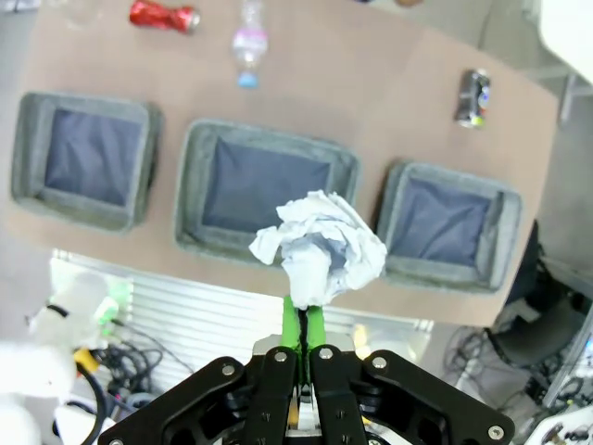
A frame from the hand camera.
(1) The spot at pixel (222, 63) is how far from the crumpled white paper ball seen at (321, 243)? Use m.
Solution: 0.517 m
(2) Which is at a greater distance from the camera, the crumpled white paper ball seen at (321, 243) or the spot at pixel (300, 66)?
Solution: the spot at pixel (300, 66)
(3) How far is the spot at pixel (405, 14) from me, looking through this camera? Use m.
Solution: 1.324 m
